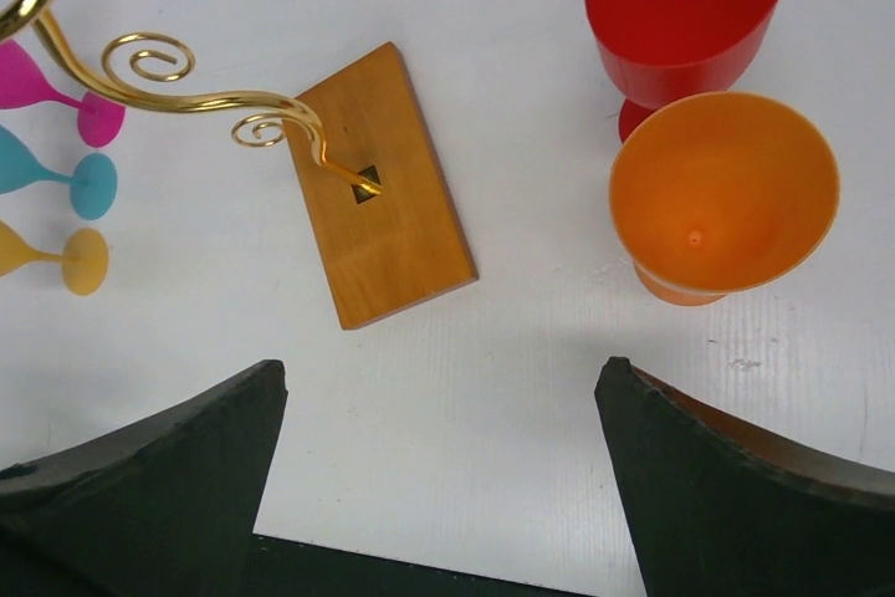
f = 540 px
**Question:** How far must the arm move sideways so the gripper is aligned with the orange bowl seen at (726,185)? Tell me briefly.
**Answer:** Estimate: 14.4 cm to the right.

